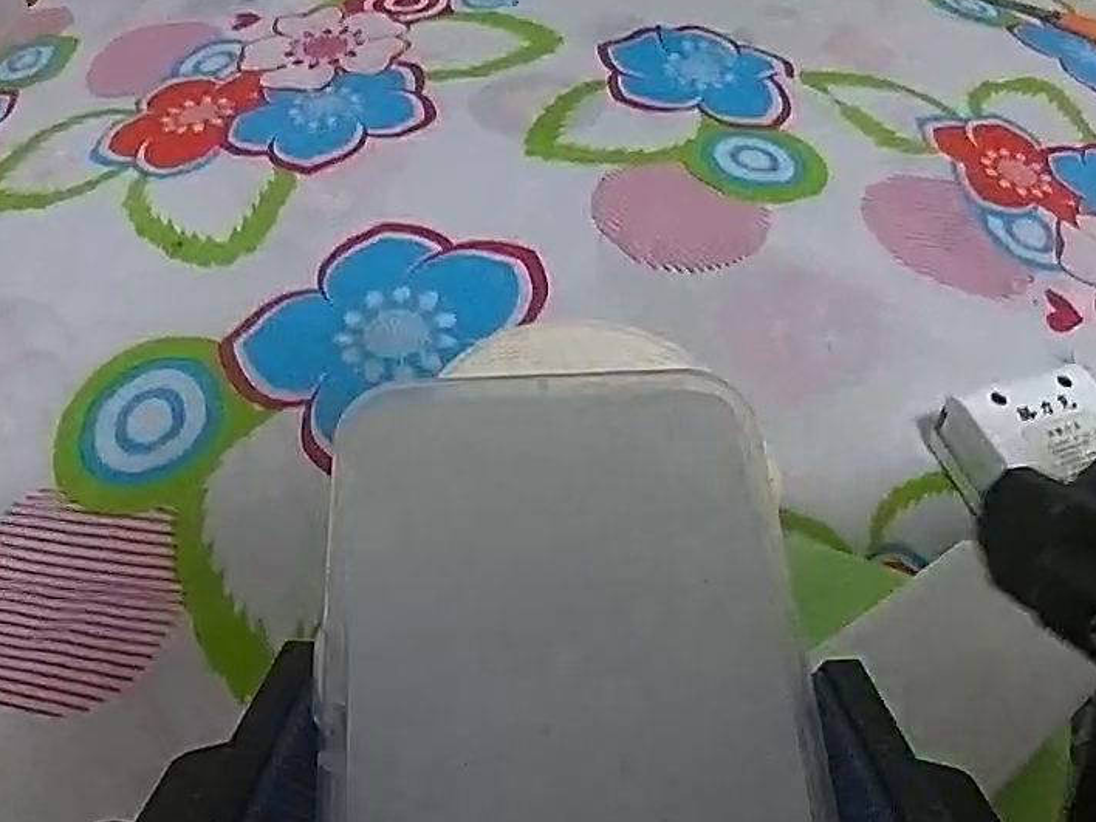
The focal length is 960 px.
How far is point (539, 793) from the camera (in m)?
0.095
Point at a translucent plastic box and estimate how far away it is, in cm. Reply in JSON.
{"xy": [576, 788], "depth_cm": 9.6}
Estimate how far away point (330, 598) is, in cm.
10.9
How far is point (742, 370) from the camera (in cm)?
23.8
